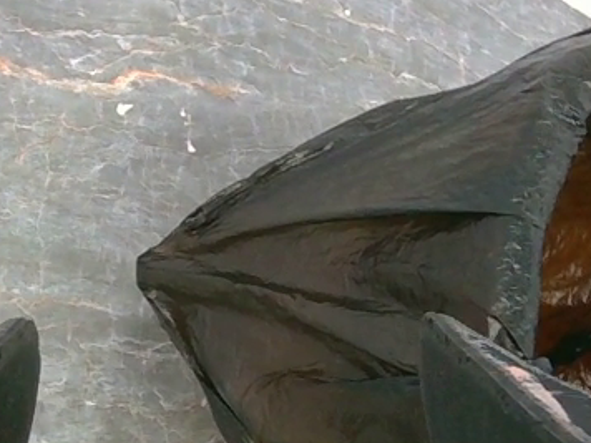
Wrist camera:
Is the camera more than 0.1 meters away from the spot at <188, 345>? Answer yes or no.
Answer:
Yes.
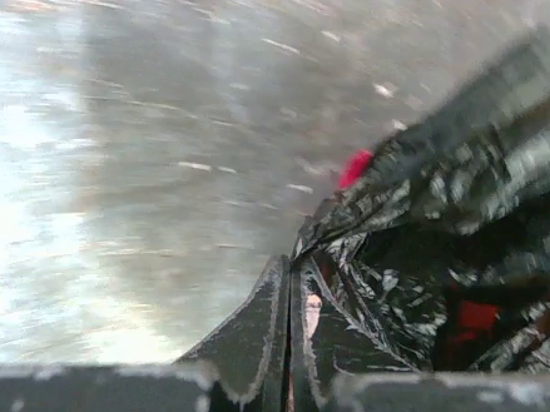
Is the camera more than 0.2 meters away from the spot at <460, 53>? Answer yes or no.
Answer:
Yes.
